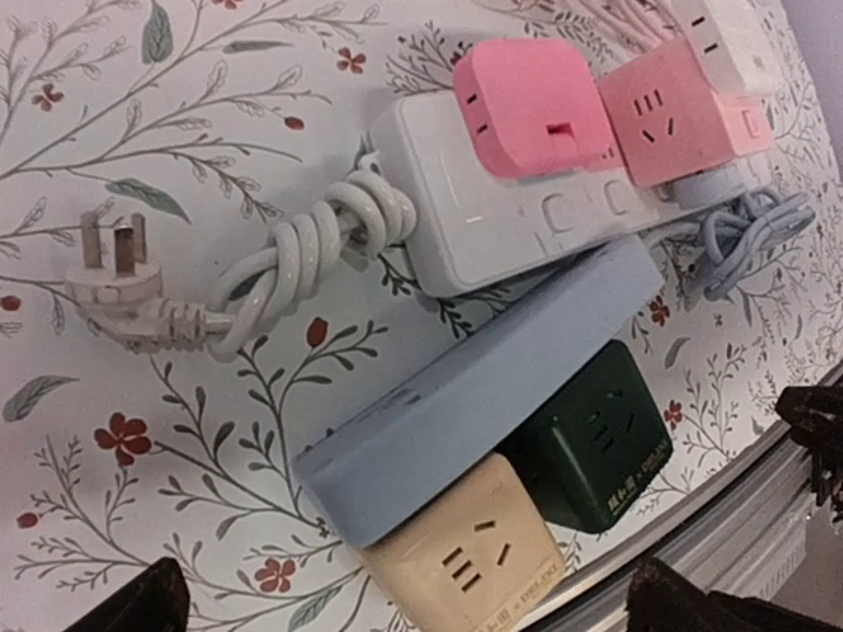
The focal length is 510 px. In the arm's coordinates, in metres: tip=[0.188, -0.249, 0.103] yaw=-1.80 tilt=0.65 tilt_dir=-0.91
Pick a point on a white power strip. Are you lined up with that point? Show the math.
White power strip: at (487, 230)
Where the gripper would land if lowered vertically: (326, 522)
Gap right in the image ~ 0.067 m
Gap up in the image ~ 0.097 m
Image right, in the arm's axes = (cos(yaw), sin(yaw)) = (cos(-1.80), sin(-1.80)) = (-0.227, -0.974)
Image up, in the arm's axes = (-sin(yaw), cos(yaw)) = (0.974, -0.227)
Move = gap right * image right + gap up * image up = 0.067 * (-0.227, -0.974) + 0.097 * (0.974, -0.227) = (0.079, -0.087) m
Goal = tip + move = (0.188, -0.249) + (0.079, -0.087) = (0.267, -0.336) m
Distance to move = sqrt(0.079**2 + (-0.087)**2) = 0.118 m
Lined up (within 0.02 m)? 0.118 >= 0.02, so no
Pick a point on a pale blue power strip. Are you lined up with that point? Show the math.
Pale blue power strip: at (413, 444)
Where the gripper would land if lowered vertically: (326, 522)
Gap right in the image ~ 0.027 m
Gap up in the image ~ 0.023 m
Image right, in the arm's axes = (cos(yaw), sin(yaw)) = (cos(-1.80), sin(-1.80)) = (-0.227, -0.974)
Image up, in the arm's axes = (-sin(yaw), cos(yaw)) = (0.974, -0.227)
Move = gap right * image right + gap up * image up = 0.027 * (-0.227, -0.974) + 0.023 * (0.974, -0.227) = (0.016, -0.032) m
Goal = tip + move = (0.188, -0.249) + (0.016, -0.032) = (0.204, -0.281) m
Distance to move = sqrt(0.016**2 + (-0.032)**2) = 0.036 m
Lined up (within 0.02 m)? 0.036 >= 0.02, so no
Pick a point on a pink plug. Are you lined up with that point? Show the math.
Pink plug: at (527, 94)
Where the gripper would land if lowered vertically: (326, 522)
Gap right in the image ~ 0.076 m
Gap up in the image ~ 0.150 m
Image right, in the arm's axes = (cos(yaw), sin(yaw)) = (cos(-1.80), sin(-1.80)) = (-0.227, -0.974)
Image up, in the arm's axes = (-sin(yaw), cos(yaw)) = (0.974, -0.227)
Move = gap right * image right + gap up * image up = 0.076 * (-0.227, -0.974) + 0.150 * (0.974, -0.227) = (0.129, -0.108) m
Goal = tip + move = (0.188, -0.249) + (0.129, -0.108) = (0.317, -0.357) m
Distance to move = sqrt(0.129**2 + (-0.108)**2) = 0.168 m
Lined up (within 0.02 m)? 0.168 >= 0.02, so no
